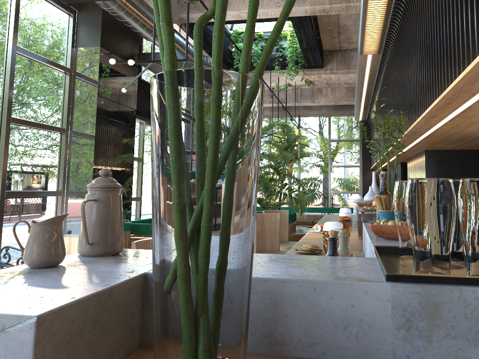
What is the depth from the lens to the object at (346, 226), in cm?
234.1
